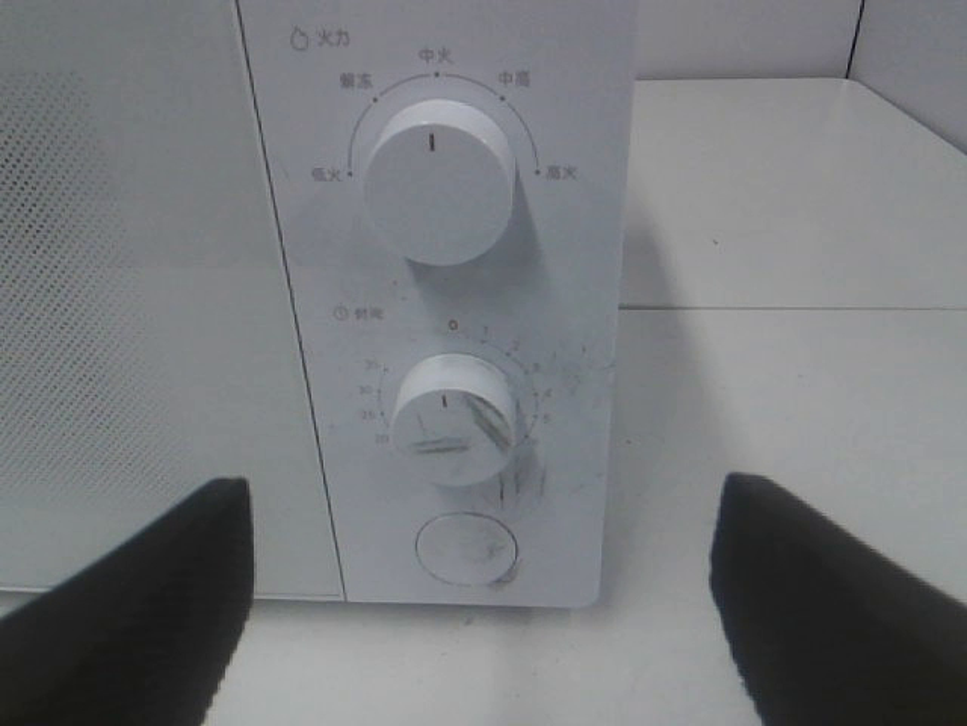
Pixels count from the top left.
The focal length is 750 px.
The end-effector-frame vertical offset from the gripper line to the round button comes out to 0.092 metres down.
With respect to the gripper tips, the lateral displacement of the round button is 0.004 metres left.
